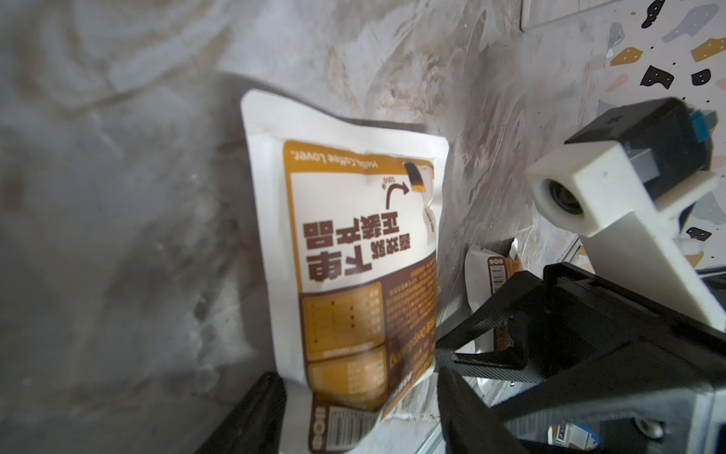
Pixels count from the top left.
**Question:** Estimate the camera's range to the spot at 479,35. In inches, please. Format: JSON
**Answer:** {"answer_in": 6.4}

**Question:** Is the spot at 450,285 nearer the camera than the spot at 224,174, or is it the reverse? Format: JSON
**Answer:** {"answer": "spot at 224,174"}

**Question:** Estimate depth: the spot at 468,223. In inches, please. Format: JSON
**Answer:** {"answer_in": 7.5}

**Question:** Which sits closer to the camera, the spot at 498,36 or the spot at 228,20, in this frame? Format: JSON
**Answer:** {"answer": "spot at 228,20"}

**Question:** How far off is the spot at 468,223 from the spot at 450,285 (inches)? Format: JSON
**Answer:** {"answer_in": 1.7}

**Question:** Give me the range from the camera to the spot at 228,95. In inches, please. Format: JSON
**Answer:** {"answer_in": 2.9}

